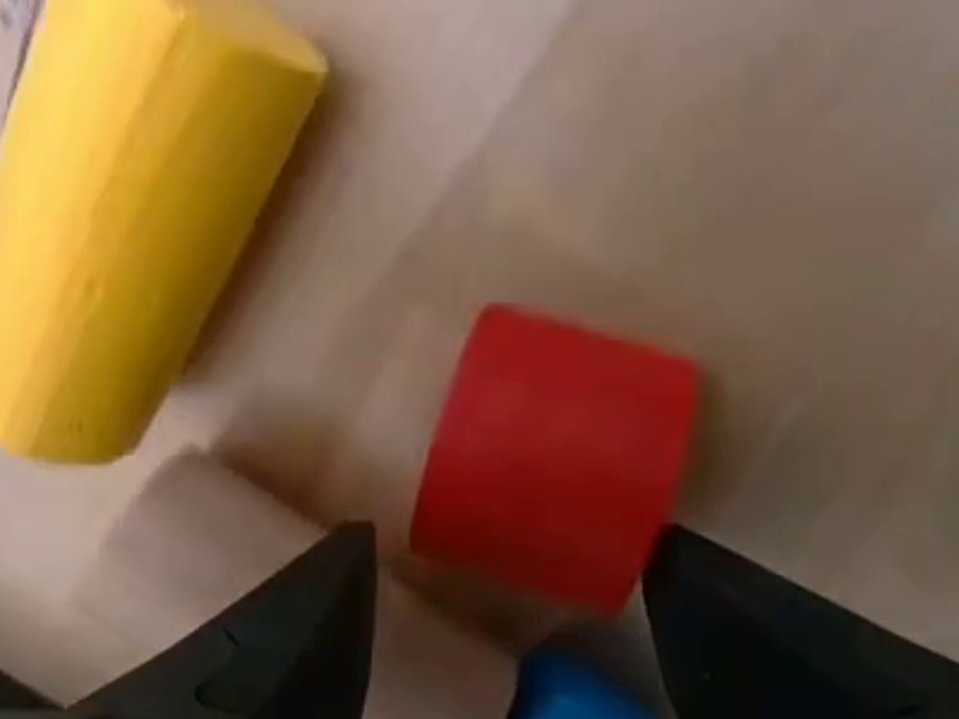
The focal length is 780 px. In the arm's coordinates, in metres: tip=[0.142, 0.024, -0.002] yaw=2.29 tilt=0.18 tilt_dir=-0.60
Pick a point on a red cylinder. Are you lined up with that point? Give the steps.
Red cylinder: pixel (555, 456)
Going straight down, the gripper lands at: (506, 570)
Offset right in the picture ≈ 0.006 m
Offset up in the picture ≈ 0.022 m
Picture right, in the arm's axes = (cos(yaw), sin(yaw)) = (cos(2.29), sin(2.29)) = (-0.659, 0.752)
Picture up, in the arm's axes = (-sin(yaw), cos(yaw)) = (-0.752, -0.659)
Move = offset right * picture right + offset up * picture up = 0.006 * (-0.659, 0.752) + 0.022 * (-0.752, -0.659) = (-0.020, -0.010) m
New position = tip + move = (0.142, 0.024) + (-0.020, -0.010) = (0.122, 0.014) m
Distance to move = sqrt((-0.020)^2 + (-0.010)^2) = 0.022 m
Lined up (within 0.02 m)? 0.022 >= 0.02, so no
